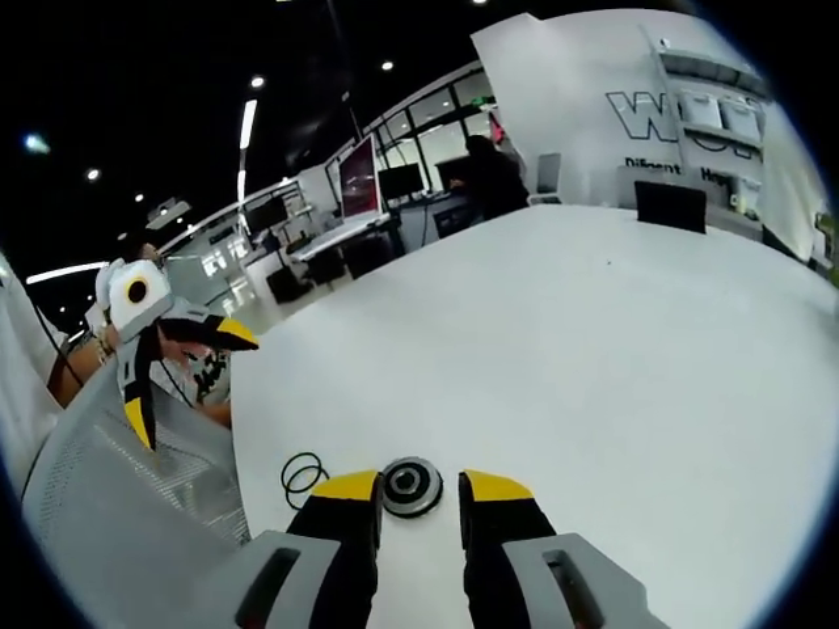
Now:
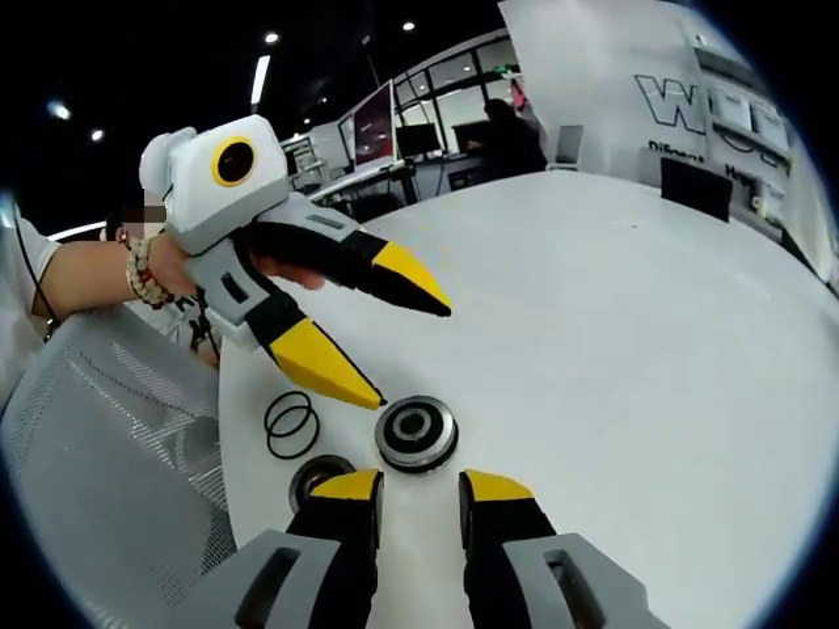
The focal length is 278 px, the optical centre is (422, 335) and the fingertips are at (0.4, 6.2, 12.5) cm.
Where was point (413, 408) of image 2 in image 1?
[406, 467]
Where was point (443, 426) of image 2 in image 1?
[430, 481]
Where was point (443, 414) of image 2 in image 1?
[430, 472]
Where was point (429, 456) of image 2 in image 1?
[421, 504]
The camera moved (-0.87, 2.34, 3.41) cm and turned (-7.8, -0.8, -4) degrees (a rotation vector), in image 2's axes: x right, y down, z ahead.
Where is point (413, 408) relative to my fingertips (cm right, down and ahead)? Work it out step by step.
Same point in image 1: (406, 467)
Lens distortion: too large to triangulate
Depth ≈ 14.4 cm
Right of the camera = (x - centre x) · depth / focal length = (413 - 422) · 14.4 / 278 = -0.5 cm
Down from the camera = (y - centre y) · depth / focal length = (408 - 335) · 14.4 / 278 = 3.8 cm
Offset = (right, down, depth) - fingertips = (-0.5, 3.8, 14.4) - (0.4, 6.2, 12.5) = (-0.9, -2.4, 1.9) cm
Between the fingers? no
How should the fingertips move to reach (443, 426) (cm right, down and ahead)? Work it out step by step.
Same point in image 1: (430, 481)
Lens distortion: small
Without the rotation = (430, 481) rotated by (7.8, 0.8, 4) degrees = (425, 436)
Disparity in x = 425 - 443 = -18 px
Pixels from centre = 425 - 422 = 3 px
Depth = (focal length · move right - pixels from centre · move ahead) / disparity = (278 · (-0.87) - 3 · 3.41) / (-18) = (-241.86 - 10.23) / (-18) = -252.09 / (-18) = 14.0 cm
Right of the camera ≈ 1.1 cm
Down from the camera ≈ 4.8 cm
Offset = (right, down, depth) - fingertips = (1.1, 4.8, 14.0) - (0.4, 6.2, 12.5) = (0.7, -1.4, 1.5) cm
Between the fingers? maybe
